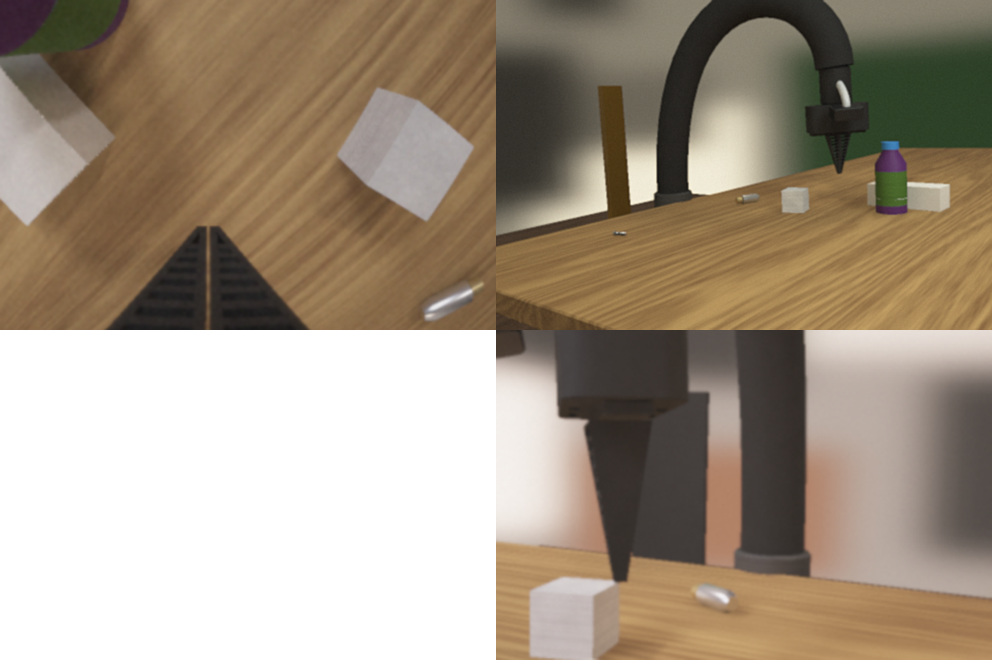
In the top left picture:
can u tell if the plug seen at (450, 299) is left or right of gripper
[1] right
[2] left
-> 1
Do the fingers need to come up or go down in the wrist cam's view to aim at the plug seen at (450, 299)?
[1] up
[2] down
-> 2
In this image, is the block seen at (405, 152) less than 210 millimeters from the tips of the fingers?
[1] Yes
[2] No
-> 1
